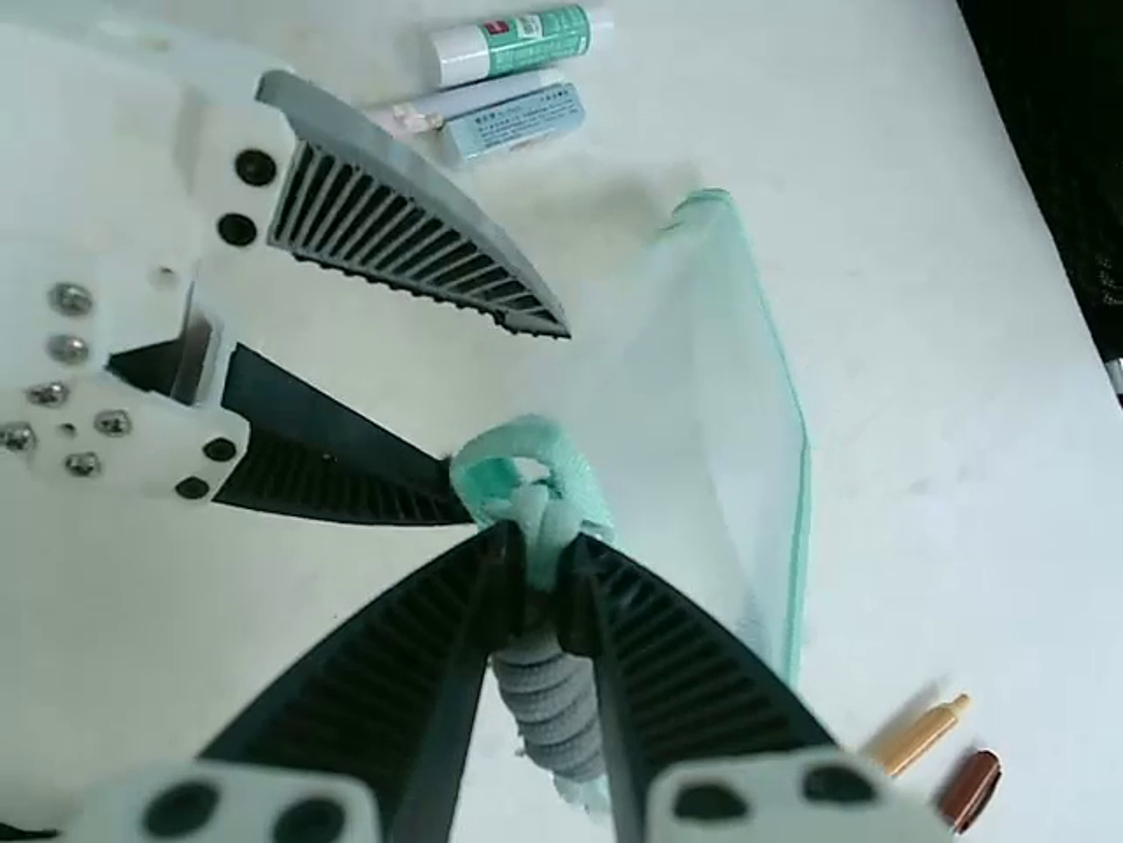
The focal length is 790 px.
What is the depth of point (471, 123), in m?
0.310
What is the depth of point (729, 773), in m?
0.078
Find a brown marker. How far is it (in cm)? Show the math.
Position in the image: (965, 798)
Edges: (952, 778), (989, 802)
Span in pixels = sqrt((989 - 952)^2 + (802 - 778)^2) = 44 px
Real span: about 2.2 cm
Distance from the camera = focal length * real span / span in pixels = 790 * 2.2 / 44 = 39.5 cm
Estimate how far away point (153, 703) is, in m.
0.268
